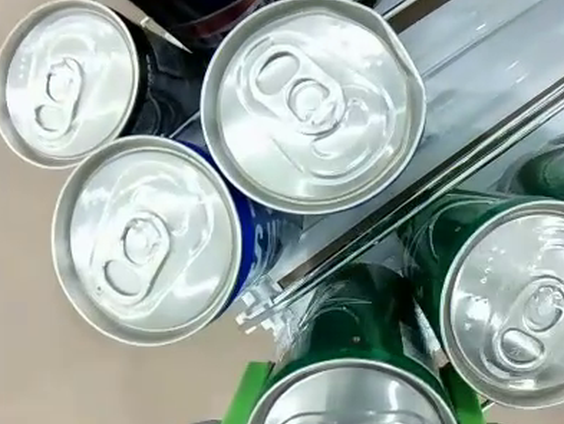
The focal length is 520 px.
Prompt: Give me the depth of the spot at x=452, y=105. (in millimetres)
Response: 240 millimetres

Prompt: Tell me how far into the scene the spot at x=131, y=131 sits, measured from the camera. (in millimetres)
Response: 148 millimetres

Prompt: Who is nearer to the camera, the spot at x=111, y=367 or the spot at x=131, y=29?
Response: The spot at x=131, y=29

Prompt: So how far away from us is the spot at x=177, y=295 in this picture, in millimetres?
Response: 121 millimetres

